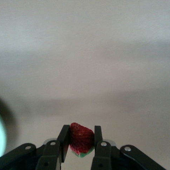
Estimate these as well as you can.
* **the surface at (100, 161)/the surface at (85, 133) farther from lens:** surface at (85, 133)
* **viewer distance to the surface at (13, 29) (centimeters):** 23.9
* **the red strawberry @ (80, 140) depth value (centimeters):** 14.4
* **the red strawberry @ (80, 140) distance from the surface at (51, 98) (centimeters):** 14.4
